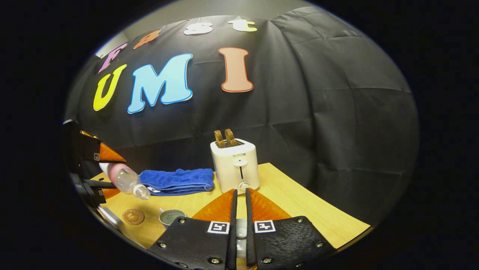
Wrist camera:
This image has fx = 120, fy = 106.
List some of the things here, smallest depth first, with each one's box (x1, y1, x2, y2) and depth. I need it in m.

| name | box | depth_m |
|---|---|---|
| white toaster | [210, 138, 259, 195] | 0.309 |
| blue towel | [139, 169, 214, 196] | 0.372 |
| round wooden coaster | [214, 130, 226, 148] | 0.381 |
| round wooden coaster | [225, 129, 237, 147] | 0.390 |
| blue letter M | [127, 54, 192, 114] | 0.423 |

